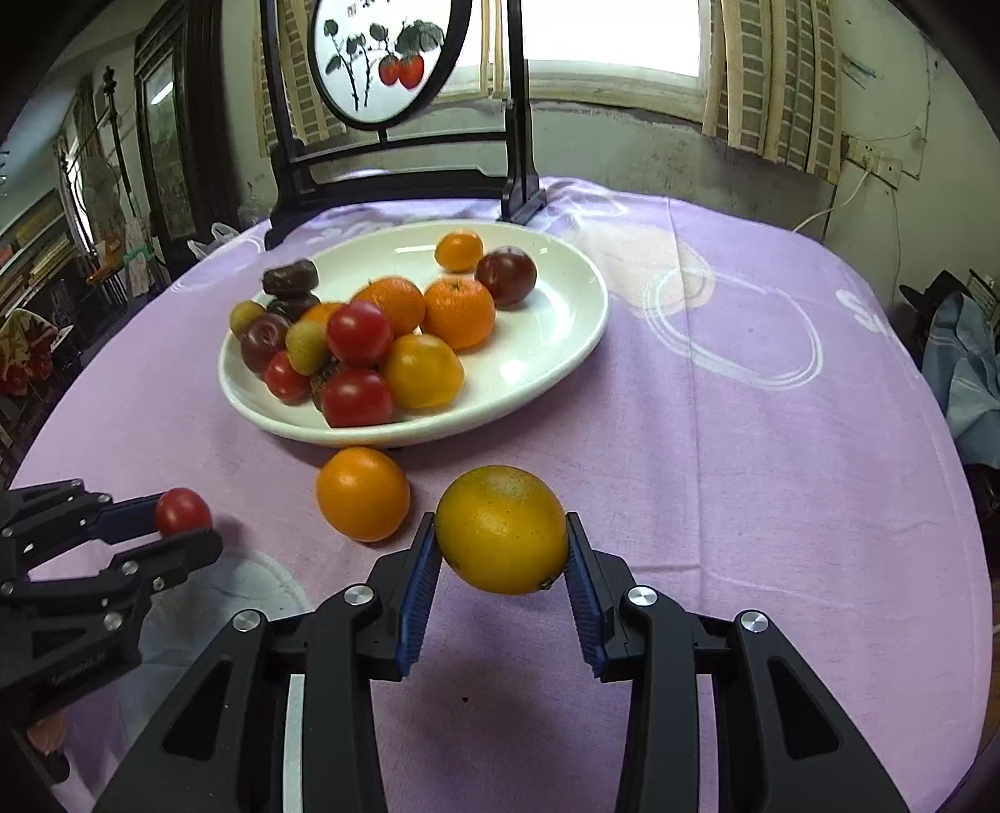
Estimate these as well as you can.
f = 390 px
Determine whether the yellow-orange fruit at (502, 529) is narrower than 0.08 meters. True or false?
true
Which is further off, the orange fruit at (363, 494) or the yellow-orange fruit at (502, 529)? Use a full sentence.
Of the orange fruit at (363, 494) and the yellow-orange fruit at (502, 529), the more distant from the viewpoint is the orange fruit.
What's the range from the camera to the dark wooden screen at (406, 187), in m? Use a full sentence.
The distance between the lens and the dark wooden screen at (406, 187) is 0.392 meters.
